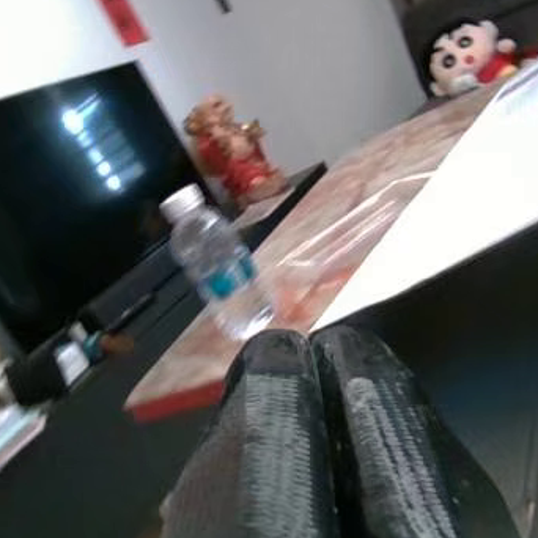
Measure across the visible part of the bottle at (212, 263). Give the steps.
Physical size ≈ 5.5 cm
Opposite edges: (190, 279), (243, 244)
Apparent size = √((243 - 190)² + (279 - 244)²) = 64 px
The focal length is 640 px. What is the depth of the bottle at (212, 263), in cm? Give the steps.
Depth = focal length × physical size / apparent size = 640 × 5.5 / 64 = 55.0 cm
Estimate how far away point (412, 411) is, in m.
0.068
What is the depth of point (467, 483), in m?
0.062
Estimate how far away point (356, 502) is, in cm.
6.0
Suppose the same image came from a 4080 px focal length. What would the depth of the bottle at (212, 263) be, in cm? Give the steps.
Depth = focal length × physical size / apparent size = 4080 × 5.5 / 64 = 350.6 cm
